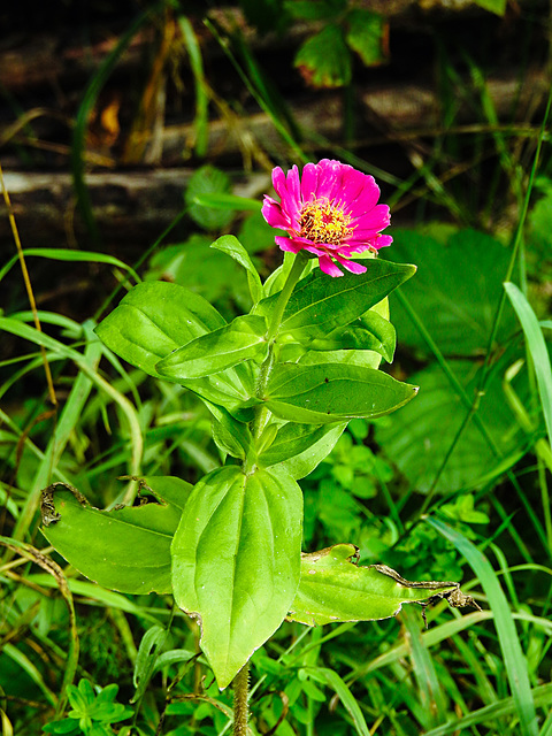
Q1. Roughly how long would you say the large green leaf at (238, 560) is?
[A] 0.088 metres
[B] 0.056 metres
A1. A

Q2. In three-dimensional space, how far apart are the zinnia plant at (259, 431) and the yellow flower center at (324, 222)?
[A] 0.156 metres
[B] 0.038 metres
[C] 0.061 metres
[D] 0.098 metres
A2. D

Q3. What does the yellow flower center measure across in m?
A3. 0.023 metres

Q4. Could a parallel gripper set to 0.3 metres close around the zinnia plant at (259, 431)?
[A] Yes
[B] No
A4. A

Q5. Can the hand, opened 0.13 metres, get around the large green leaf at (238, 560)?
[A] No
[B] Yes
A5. B

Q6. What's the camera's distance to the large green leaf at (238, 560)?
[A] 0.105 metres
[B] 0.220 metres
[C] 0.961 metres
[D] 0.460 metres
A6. D

